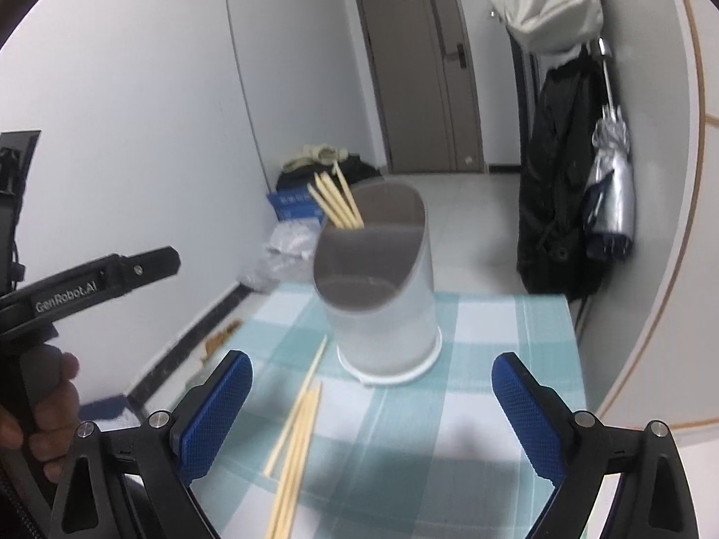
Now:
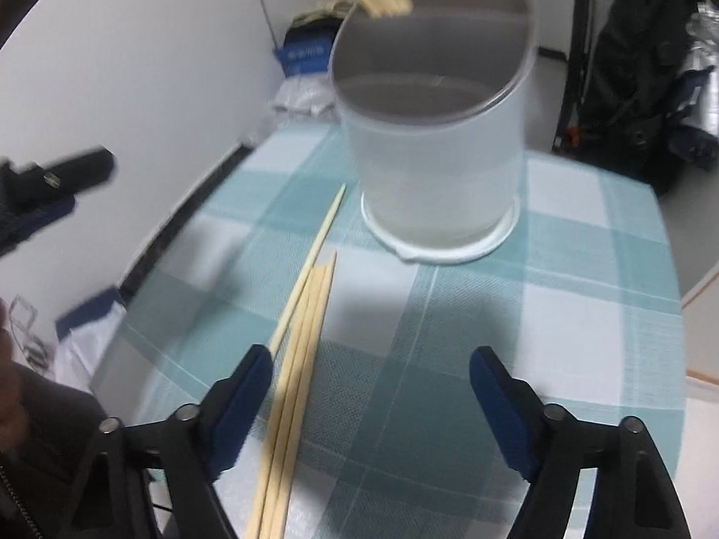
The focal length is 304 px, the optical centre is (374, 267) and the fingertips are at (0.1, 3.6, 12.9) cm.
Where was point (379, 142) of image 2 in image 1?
[340, 320]
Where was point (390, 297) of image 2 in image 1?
[356, 409]
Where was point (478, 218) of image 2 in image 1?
[409, 355]
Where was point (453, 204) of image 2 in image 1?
[390, 350]
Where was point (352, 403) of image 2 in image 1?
[333, 468]
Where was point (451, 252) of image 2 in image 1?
[396, 378]
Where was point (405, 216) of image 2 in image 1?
[363, 359]
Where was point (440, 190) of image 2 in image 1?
[378, 343]
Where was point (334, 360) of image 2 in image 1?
[321, 446]
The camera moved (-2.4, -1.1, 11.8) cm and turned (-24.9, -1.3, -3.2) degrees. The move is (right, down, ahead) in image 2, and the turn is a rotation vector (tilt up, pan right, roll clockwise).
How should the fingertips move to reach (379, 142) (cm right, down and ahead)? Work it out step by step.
In image 1: (340, 320)
Lens distortion: too large to triangulate
Depth ≈ 13.5 cm
Right of the camera ≈ 0.2 cm
Down from the camera ≈ -5.9 cm
From the fingertips = (right, down, depth) - fingertips = (0.2, -5.9, 13.5) - (0.1, 3.6, 12.9) = (0.1, -9.5, 0.6) cm
Would closing now pinch that exact spot? no
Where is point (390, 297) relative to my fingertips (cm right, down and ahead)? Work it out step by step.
In image 1: (356, 409)
Lens distortion: too large to triangulate
Depth ≈ 19.0 cm
Right of the camera = (x - centre x) × depth / focal length = (390 - 374) × 19.0 / 304 = 1.0 cm
Down from the camera = (y - centre y) × depth / focal length = (297 - 267) × 19.0 / 304 = 1.9 cm
From the fingertips = (right, down, depth) - fingertips = (1.0, 1.9, 19.0) - (0.1, 3.6, 12.9) = (0.9, -1.7, 6.1) cm
Would closing now pinch that exact spot? no
